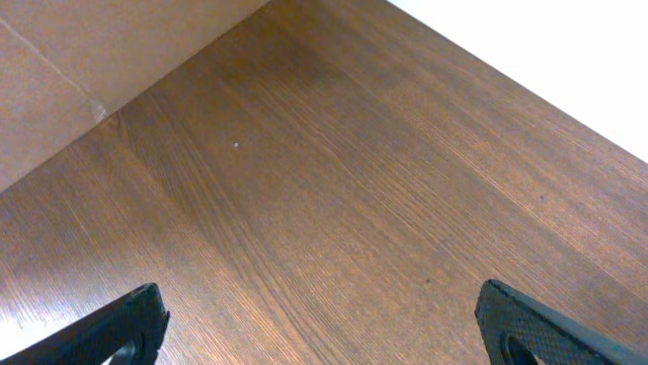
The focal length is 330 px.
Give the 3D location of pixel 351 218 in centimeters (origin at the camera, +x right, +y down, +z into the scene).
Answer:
(3.0, 4.0, 37.5)

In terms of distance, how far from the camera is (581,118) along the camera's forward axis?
40.8 centimetres

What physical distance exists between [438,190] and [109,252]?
38.6cm

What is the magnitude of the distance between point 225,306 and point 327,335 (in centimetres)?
11.0

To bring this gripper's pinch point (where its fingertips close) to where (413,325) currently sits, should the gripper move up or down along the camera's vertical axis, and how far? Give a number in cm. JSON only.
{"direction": "down", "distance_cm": 10.9}

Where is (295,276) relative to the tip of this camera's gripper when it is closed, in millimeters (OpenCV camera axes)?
(-32, 66, 257)

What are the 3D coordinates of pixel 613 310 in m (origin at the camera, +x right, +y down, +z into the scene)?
(0.287, 0.127, 0.324)

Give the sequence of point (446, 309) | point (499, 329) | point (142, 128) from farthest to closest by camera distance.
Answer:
1. point (142, 128)
2. point (446, 309)
3. point (499, 329)

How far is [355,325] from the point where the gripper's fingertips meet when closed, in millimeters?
261

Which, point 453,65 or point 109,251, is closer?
point 109,251

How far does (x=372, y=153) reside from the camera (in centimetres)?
40.7

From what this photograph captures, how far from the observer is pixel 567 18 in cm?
34.7

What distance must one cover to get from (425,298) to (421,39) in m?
0.359

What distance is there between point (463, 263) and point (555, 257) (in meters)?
0.099

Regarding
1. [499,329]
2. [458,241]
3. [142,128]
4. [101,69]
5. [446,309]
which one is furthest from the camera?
[142,128]

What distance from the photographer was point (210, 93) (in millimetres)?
456

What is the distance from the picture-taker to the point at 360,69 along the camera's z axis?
46.1 cm

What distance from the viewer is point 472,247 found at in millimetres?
355

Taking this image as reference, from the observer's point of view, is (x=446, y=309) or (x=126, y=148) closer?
(x=446, y=309)

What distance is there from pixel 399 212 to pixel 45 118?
0.434 m

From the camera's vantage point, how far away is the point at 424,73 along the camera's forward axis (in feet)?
1.483

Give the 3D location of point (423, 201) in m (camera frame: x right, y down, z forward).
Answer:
(0.113, 0.021, 0.379)

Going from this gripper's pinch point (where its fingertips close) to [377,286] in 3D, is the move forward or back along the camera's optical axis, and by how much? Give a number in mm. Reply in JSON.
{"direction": "forward", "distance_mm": 249}

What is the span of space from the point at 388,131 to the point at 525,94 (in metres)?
0.192

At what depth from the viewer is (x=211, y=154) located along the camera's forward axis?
417 mm

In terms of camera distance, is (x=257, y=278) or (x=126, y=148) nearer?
(x=257, y=278)

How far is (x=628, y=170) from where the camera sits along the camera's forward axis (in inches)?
15.02
